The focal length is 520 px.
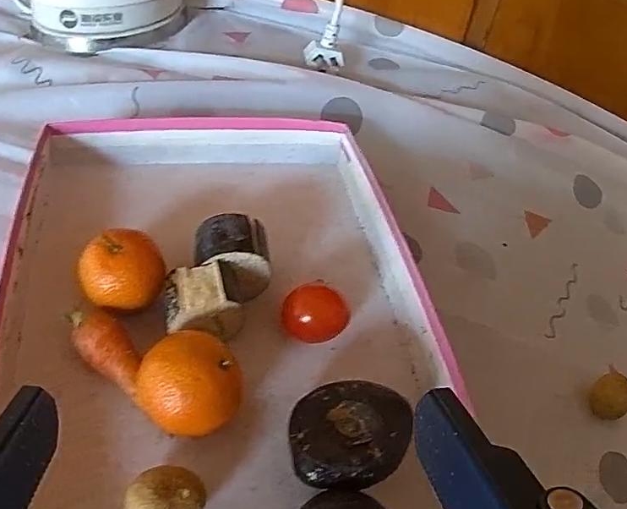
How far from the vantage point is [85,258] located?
20.8 centimetres

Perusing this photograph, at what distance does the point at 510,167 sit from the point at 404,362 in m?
0.221

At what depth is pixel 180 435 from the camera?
182 mm

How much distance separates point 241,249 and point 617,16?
0.469 metres

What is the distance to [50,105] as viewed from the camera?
320mm

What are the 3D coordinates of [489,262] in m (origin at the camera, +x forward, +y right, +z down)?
(0.317, 0.112, 0.005)

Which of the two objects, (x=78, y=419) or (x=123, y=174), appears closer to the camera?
(x=78, y=419)

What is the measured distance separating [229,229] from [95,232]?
8.1 centimetres

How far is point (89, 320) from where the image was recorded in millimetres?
199

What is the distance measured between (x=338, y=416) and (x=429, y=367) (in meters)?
0.058

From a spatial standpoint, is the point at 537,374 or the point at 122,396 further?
the point at 537,374

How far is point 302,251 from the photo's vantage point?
0.915ft

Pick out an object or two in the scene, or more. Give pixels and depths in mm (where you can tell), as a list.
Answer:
- shallow pink-rimmed tray (417, 269)
- small yellowish round fruit (611, 396): 244 mm
- red tomato (315, 313): 225 mm
- carrot (106, 349): 195 mm

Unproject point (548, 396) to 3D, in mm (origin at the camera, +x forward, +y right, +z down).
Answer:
(257, 131, 77)

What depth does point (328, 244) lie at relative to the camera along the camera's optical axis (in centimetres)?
28.6

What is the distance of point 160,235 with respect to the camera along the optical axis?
265 mm

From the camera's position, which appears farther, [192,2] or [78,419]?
[192,2]

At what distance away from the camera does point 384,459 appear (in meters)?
0.178
